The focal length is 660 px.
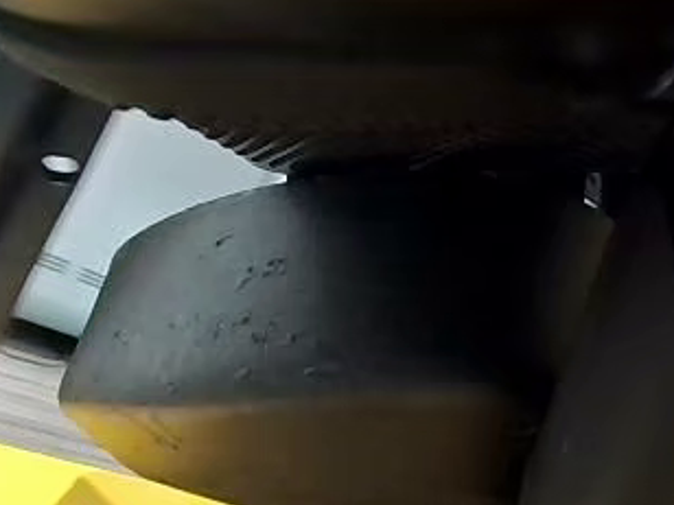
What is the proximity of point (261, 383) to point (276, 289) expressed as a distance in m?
0.014

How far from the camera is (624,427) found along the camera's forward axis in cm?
5.8

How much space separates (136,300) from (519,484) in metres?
0.074

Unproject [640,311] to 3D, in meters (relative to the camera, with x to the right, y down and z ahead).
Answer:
(0.027, 0.005, 0.055)

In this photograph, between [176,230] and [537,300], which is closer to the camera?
[537,300]

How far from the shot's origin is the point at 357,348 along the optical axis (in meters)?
0.087

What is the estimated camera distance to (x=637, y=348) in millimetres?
56

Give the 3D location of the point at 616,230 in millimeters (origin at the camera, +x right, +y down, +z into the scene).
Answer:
(27, -2, 60)

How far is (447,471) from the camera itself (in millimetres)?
85

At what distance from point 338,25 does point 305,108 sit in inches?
0.40

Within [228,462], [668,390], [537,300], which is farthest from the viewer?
[228,462]

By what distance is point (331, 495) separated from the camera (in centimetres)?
10.0

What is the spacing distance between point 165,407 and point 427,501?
43 mm

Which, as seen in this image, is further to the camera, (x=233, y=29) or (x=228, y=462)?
(x=228, y=462)

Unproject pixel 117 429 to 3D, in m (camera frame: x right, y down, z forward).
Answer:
(-0.035, 0.029, 0.118)

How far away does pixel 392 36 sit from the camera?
57mm

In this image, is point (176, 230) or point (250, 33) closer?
point (250, 33)

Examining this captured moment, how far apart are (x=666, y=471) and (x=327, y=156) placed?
5.8 centimetres

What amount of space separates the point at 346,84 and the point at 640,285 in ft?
0.105

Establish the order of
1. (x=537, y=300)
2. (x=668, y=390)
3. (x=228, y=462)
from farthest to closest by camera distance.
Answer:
(x=228, y=462) > (x=537, y=300) > (x=668, y=390)

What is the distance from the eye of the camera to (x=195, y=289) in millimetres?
113

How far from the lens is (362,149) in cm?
8.5

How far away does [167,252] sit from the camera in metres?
0.124
